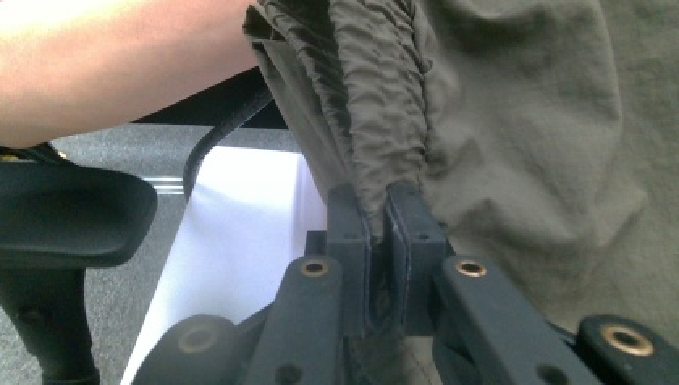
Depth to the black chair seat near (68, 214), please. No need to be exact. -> 26 centimeters
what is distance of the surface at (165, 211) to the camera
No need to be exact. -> 117 centimeters
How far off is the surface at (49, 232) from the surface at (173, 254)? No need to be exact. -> 8 centimeters
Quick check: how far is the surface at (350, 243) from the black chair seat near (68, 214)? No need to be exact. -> 27 centimeters
